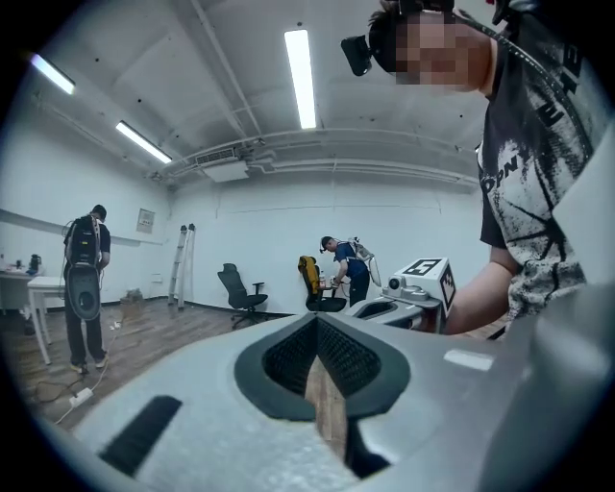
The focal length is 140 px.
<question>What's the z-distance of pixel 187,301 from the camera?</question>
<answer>3.11 m.</answer>
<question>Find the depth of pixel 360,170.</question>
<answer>3.04 m.</answer>
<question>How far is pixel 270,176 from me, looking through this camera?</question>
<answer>3.25 m.</answer>
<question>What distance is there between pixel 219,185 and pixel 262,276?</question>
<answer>2.67 m.</answer>
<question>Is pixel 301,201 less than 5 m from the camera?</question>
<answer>Yes.</answer>
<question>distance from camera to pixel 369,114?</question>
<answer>2.13 m.</answer>
